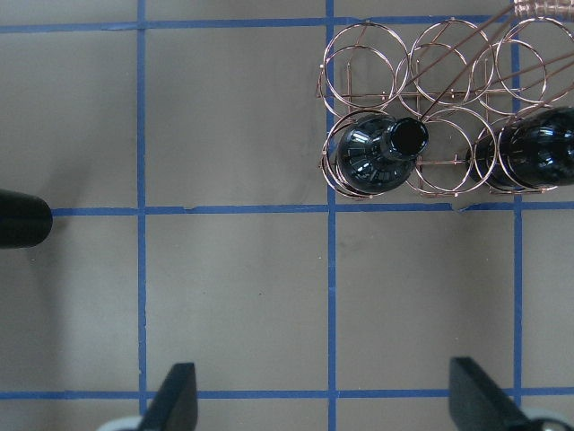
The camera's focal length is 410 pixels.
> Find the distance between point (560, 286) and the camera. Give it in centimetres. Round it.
~53 cm
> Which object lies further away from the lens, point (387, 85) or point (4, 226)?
point (387, 85)
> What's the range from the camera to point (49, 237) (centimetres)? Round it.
~54 cm
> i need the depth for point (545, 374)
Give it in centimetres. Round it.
~53 cm
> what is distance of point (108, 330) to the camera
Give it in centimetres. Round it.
~54 cm
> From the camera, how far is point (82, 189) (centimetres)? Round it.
~53 cm
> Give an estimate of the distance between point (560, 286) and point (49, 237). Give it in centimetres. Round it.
~66 cm
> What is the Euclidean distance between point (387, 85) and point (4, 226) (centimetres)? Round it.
~47 cm
